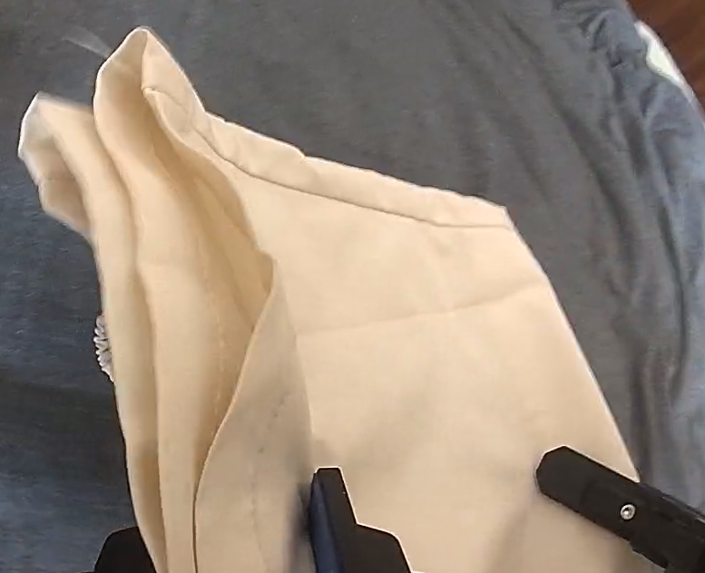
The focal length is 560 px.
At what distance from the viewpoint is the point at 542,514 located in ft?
0.541

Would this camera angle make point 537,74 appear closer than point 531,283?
No

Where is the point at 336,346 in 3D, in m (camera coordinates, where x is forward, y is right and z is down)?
(0.143, -0.004, 0.015)

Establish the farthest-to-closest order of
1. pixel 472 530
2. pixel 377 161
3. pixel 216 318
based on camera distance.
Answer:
pixel 377 161, pixel 472 530, pixel 216 318

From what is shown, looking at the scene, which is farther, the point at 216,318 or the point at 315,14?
the point at 315,14

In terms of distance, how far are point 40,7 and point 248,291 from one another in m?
0.184

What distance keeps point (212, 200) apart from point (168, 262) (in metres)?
0.025

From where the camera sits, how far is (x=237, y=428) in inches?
4.00

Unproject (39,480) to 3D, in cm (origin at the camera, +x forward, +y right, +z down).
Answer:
(12.4, -8.2, 5.1)

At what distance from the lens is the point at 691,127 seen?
0.704 meters

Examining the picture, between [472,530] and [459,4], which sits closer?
[472,530]

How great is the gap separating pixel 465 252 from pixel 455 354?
45mm

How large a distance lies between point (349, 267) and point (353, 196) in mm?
29

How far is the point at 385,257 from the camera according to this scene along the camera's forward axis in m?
0.172

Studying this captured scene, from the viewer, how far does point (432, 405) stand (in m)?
0.154

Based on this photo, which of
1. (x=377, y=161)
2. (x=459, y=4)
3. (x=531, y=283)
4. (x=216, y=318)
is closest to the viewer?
(x=216, y=318)

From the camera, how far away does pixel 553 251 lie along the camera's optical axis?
1.158 feet

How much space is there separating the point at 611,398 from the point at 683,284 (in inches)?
11.43

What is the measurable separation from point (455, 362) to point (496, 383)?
1.9cm

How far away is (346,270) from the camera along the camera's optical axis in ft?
0.523

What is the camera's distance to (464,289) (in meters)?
0.188

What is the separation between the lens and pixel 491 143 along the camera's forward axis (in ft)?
1.207

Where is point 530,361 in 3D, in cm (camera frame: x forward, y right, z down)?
(18.9, 6.4, 2.5)
